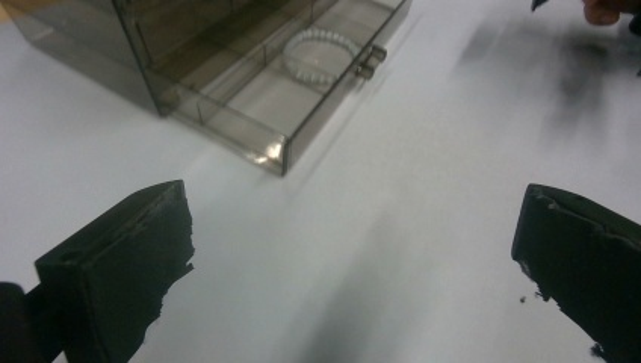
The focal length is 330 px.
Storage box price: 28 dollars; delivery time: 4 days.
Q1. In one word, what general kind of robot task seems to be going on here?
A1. Manipulation

Q2. Find the difference in distance from the camera, the drawer handle at column 366, row 62 versus pixel column 563, row 226. Roughly is fine.
A2. 17 centimeters.

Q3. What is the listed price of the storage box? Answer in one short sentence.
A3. The storage box is listed at 28 dollars.

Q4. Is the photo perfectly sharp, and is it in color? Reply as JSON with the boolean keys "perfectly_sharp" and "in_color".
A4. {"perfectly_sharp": false, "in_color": true}

Q5. Estimate the real-world distance between the drawer handle at column 366, row 62 and pixel column 378, row 307. Roughly is fine.
A5. 17 centimeters.

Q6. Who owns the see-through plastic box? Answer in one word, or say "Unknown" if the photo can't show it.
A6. Unknown

Q7. Depth of pixel column 378, row 307 from the viewer? Roughly is fine.
A7. 16 centimeters.

